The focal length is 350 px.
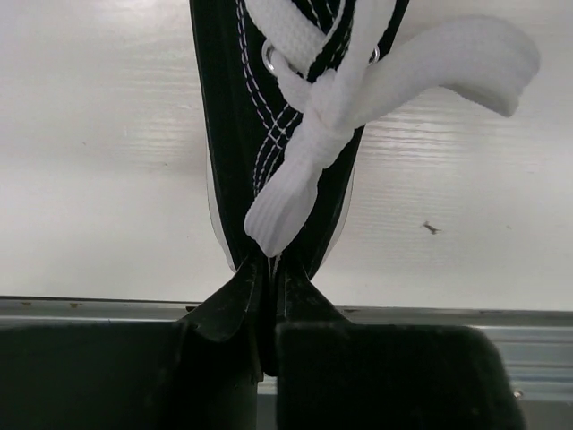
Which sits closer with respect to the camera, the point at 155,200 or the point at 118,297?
the point at 155,200

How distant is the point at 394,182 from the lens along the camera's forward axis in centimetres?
21.8

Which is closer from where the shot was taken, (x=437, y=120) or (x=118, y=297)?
(x=437, y=120)

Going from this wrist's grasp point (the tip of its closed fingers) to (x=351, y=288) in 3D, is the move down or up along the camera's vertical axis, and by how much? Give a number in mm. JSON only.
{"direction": "down", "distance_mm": 35}

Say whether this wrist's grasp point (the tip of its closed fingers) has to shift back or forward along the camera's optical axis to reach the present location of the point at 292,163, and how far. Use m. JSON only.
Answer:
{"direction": "back", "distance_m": 0.052}

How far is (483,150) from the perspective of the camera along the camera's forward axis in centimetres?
20.7

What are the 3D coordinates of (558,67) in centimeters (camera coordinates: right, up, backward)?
(14.2, 8.1, -18.3)

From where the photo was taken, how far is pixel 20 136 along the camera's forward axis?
211 millimetres

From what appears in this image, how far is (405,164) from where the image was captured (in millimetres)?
213

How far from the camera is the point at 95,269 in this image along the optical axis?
25.9 centimetres

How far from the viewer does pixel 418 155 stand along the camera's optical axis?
0.209 meters

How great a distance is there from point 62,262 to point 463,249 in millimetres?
289

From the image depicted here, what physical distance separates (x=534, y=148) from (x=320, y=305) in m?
0.192

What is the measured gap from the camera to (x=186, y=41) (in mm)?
183

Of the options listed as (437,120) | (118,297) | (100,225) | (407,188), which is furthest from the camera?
(118,297)

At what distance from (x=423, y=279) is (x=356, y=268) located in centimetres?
5.1

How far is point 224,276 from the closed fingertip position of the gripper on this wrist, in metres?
0.120

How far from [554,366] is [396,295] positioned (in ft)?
0.534

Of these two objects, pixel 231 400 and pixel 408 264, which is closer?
pixel 231 400

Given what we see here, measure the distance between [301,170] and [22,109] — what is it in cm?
19.8

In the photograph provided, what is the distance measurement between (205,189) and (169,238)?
1.89 inches

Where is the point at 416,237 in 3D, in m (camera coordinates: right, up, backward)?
(0.087, -0.012, -0.238)

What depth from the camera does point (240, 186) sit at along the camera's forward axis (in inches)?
4.65

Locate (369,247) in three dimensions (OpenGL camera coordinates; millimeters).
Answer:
(56, -19, -243)

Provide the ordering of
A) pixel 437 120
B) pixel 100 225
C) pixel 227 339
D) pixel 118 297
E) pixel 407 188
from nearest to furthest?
pixel 227 339 < pixel 437 120 < pixel 407 188 < pixel 100 225 < pixel 118 297

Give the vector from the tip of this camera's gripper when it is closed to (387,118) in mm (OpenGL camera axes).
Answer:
(62, 74, -50)

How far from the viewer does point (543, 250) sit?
240 millimetres
